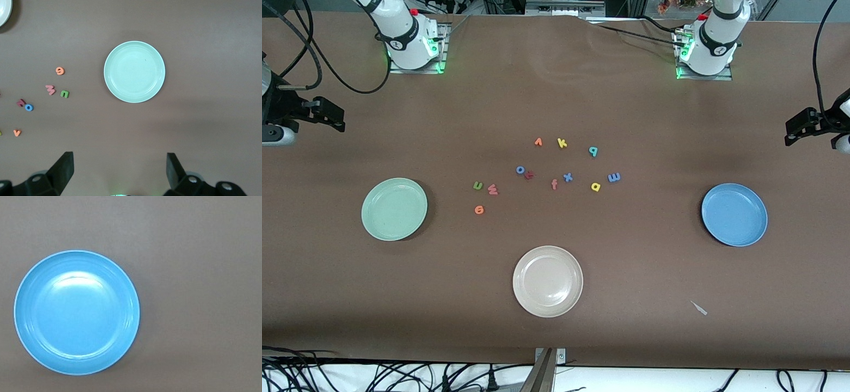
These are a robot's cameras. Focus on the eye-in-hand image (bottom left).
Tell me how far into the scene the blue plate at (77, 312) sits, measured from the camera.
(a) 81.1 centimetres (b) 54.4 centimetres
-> (b)
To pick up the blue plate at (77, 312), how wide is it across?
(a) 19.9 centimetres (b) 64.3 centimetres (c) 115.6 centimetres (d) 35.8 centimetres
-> (a)
